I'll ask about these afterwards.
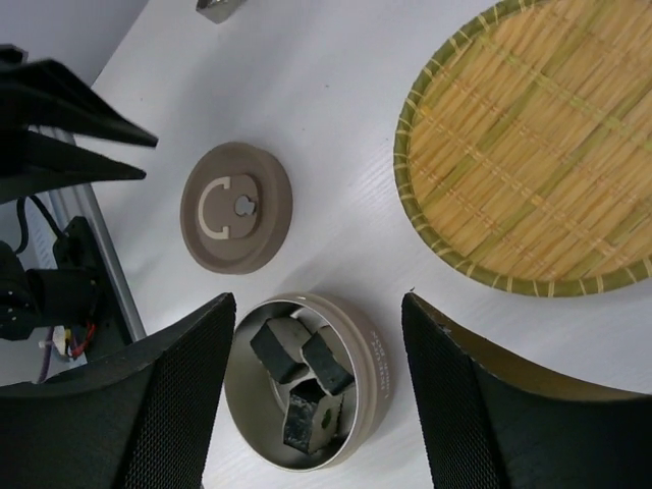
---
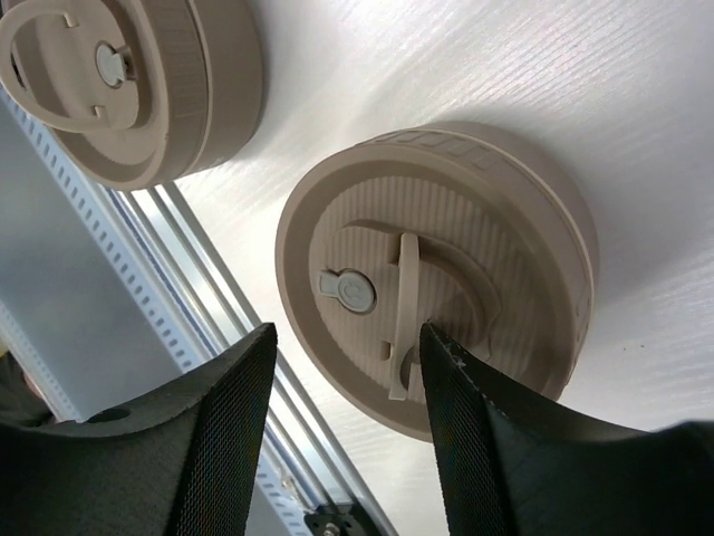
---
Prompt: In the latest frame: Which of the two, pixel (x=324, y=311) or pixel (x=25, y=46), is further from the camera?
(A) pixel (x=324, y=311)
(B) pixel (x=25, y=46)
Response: (B) pixel (x=25, y=46)

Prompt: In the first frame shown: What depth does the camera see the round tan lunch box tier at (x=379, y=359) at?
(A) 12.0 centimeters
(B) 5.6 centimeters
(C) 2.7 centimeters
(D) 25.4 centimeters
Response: (D) 25.4 centimeters

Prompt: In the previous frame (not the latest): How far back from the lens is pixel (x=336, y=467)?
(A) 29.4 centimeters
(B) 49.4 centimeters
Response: (A) 29.4 centimeters

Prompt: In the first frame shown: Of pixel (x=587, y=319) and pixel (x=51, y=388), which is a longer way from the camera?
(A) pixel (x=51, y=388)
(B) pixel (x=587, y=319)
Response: (B) pixel (x=587, y=319)

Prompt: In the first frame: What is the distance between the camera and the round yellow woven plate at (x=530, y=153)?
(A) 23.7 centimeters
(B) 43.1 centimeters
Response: (A) 23.7 centimeters

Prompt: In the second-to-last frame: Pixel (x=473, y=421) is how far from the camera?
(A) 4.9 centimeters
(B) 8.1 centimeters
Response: (B) 8.1 centimeters

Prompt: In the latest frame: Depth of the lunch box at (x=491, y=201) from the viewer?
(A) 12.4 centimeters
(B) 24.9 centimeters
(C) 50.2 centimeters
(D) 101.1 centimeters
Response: (A) 12.4 centimeters

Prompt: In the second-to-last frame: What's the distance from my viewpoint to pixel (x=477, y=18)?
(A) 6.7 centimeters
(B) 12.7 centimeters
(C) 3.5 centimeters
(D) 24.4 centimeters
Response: (D) 24.4 centimeters

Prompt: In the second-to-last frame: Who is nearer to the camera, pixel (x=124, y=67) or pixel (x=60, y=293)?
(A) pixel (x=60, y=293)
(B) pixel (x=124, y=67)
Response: (A) pixel (x=60, y=293)

